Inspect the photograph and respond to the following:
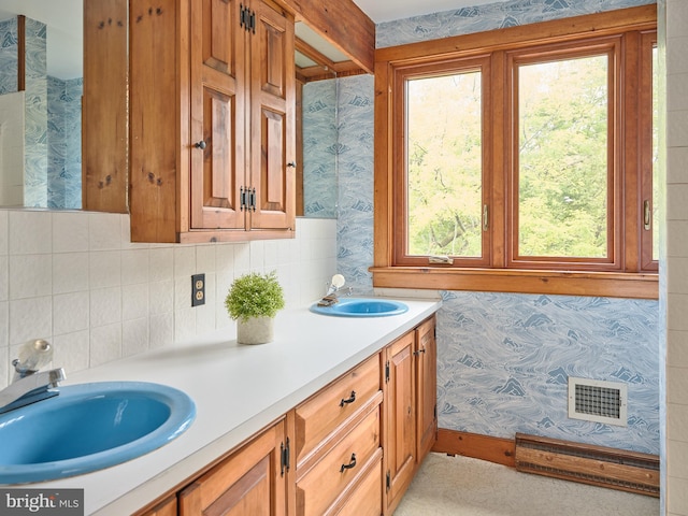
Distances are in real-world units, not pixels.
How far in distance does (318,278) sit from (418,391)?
2.77 feet

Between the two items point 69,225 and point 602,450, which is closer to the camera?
point 69,225

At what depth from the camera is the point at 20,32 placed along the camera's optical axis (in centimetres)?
129

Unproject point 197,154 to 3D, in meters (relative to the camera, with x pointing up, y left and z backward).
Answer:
(0.32, 0.45, -1.50)

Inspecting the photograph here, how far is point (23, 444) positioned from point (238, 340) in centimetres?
79

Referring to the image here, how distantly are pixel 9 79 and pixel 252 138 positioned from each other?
2.39 feet

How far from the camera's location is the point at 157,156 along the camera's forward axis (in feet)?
4.86

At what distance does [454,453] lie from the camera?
110 inches

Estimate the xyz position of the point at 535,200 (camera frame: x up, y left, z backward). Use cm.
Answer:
(31, -104, -266)

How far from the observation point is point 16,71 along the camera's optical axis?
4.17 ft

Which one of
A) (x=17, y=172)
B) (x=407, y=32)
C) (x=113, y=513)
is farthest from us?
(x=407, y=32)

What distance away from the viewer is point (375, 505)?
1.91 m

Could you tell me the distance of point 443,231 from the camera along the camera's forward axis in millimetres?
2881

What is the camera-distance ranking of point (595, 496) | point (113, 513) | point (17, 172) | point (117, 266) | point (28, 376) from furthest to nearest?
point (595, 496) → point (117, 266) → point (17, 172) → point (28, 376) → point (113, 513)

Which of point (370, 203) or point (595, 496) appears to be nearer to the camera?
point (595, 496)

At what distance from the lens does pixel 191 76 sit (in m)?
1.47

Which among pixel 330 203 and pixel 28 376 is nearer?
pixel 28 376

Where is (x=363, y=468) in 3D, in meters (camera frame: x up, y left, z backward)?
(-0.76, -0.07, -1.79)

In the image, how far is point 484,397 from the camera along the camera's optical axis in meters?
2.74

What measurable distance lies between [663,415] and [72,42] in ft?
7.20

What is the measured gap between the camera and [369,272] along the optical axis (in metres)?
2.99

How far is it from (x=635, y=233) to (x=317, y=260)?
1646 mm

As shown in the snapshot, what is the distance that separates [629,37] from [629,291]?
49.6 inches
